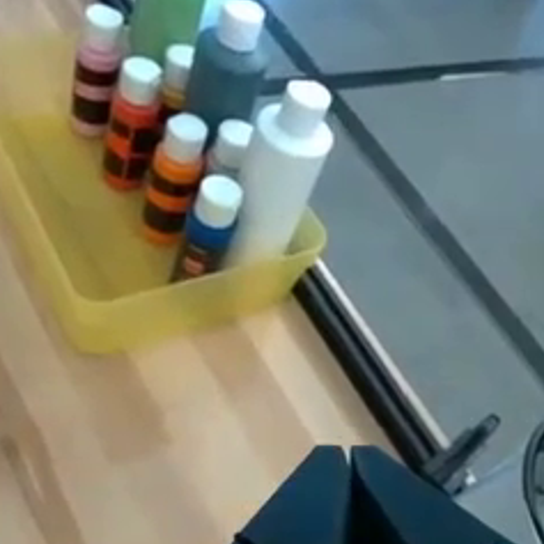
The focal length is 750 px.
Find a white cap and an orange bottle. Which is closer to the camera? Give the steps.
White cap: at (308, 97), depth ≈ 44.4 cm
Orange bottle: at (129, 141), depth ≈ 54.2 cm
Compare the depths: 44.4 < 54.2
Closer: white cap
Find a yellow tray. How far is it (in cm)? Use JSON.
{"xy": [99, 269], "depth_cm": 52.9}
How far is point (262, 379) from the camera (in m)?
0.52
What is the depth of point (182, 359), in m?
0.51
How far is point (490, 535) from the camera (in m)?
0.07
